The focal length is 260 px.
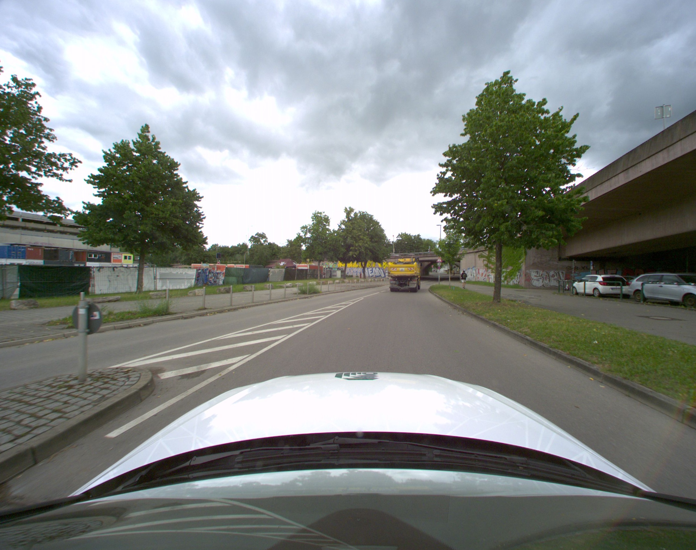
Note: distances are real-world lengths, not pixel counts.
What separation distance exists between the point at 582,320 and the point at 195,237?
19.5 metres

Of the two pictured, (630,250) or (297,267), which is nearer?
(630,250)

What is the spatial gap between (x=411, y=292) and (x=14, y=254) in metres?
78.4

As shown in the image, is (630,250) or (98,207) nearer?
(98,207)

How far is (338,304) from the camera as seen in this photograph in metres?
13.9

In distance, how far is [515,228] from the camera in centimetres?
964

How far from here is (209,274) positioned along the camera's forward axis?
24622mm

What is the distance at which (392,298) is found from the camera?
55.9ft

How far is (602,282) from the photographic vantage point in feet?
52.3

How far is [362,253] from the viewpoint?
4206 centimetres

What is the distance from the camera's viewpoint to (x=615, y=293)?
52.2 ft

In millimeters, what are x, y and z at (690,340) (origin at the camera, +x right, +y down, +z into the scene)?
(6793, 1341, 5243)

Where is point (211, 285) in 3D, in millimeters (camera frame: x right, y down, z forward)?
(-13601, 1110, 25128)

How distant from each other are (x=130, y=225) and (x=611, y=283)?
2968 centimetres

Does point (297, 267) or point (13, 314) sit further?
point (297, 267)

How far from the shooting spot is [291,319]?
8.91 meters

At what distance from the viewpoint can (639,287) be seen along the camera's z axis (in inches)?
518

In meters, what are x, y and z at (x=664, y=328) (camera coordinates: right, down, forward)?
(7.71, 1.35, 6.44)

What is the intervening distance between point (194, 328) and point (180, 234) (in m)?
12.3

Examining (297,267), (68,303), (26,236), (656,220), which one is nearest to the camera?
(68,303)

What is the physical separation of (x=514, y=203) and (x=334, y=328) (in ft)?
23.9

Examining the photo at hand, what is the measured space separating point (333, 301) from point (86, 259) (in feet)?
260

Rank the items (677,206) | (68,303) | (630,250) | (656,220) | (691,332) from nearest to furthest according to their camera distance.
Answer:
(691,332)
(68,303)
(677,206)
(656,220)
(630,250)
